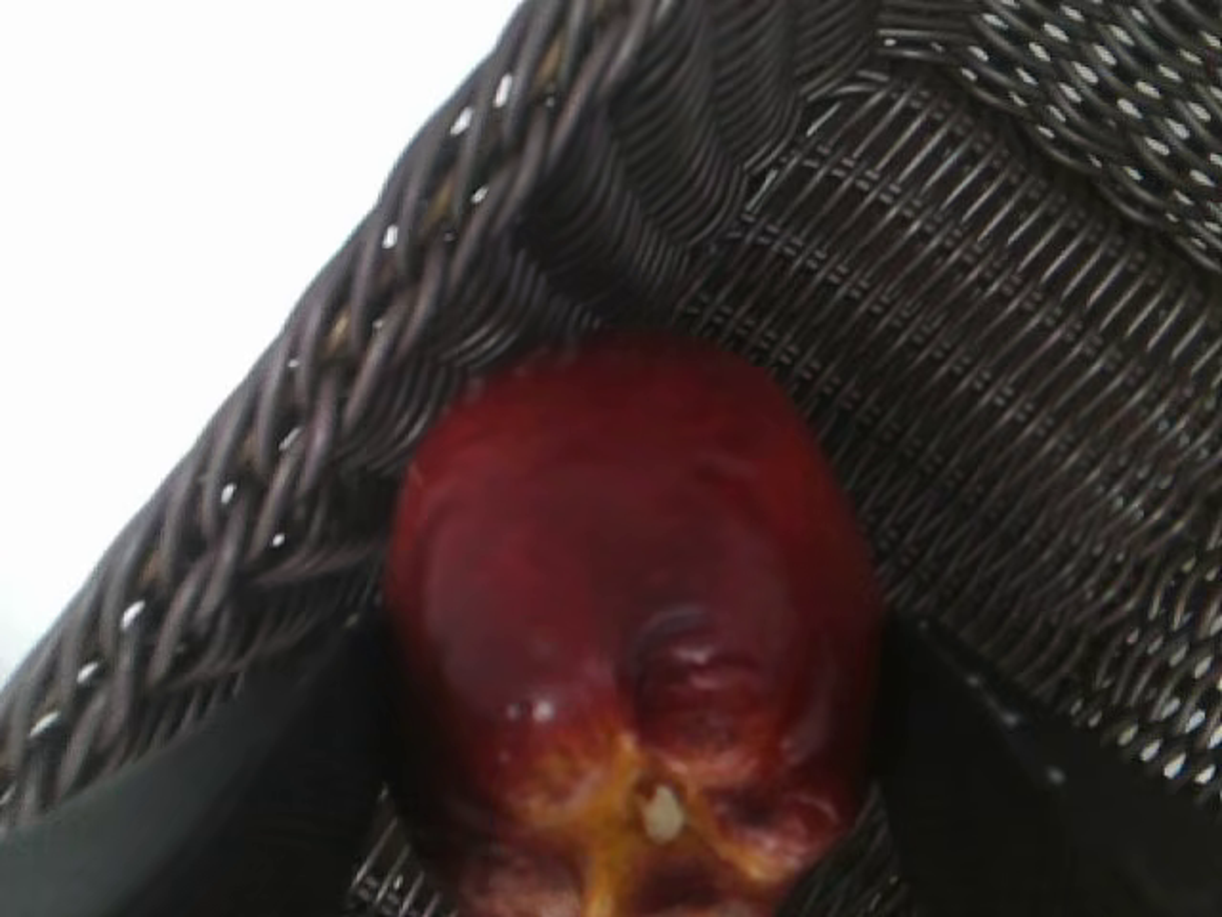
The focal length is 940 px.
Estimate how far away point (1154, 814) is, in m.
0.075
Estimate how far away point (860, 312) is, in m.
0.210
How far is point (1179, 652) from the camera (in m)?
0.213
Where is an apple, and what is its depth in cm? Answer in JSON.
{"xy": [631, 593], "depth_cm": 9.5}
